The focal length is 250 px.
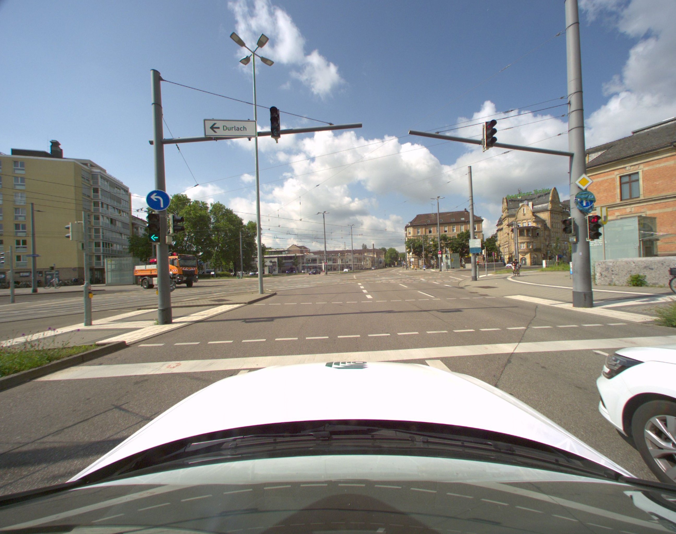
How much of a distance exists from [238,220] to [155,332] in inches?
3164

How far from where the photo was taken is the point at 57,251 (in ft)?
149

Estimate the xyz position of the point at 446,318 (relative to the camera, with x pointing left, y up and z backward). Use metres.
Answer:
(-3.12, -1.56, -7.59)

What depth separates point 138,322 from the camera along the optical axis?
7.88m

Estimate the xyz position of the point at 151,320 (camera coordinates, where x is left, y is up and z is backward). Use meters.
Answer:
(5.99, -1.71, -7.92)

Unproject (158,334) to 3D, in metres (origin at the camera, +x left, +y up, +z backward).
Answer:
(4.44, -1.64, -6.11)

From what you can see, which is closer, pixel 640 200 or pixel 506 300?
pixel 506 300

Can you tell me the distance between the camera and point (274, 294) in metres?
15.0

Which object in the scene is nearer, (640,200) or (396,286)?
(396,286)

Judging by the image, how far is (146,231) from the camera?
55.9 metres

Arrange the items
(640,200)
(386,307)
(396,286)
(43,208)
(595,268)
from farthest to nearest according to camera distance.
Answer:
(43,208), (640,200), (396,286), (595,268), (386,307)

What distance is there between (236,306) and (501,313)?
391 inches

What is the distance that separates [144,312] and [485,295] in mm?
15891

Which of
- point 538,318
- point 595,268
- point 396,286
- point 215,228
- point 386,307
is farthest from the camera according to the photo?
point 215,228

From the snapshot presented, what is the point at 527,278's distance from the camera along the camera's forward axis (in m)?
20.8

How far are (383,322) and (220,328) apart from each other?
14.6 ft

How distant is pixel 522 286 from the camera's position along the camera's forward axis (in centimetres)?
1610

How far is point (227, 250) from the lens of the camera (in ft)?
221

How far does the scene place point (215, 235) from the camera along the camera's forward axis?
204 feet

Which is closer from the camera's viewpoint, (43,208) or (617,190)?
(617,190)

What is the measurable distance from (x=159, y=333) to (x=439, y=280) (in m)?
23.5

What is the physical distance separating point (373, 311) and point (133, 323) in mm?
7605

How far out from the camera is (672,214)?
22182 millimetres
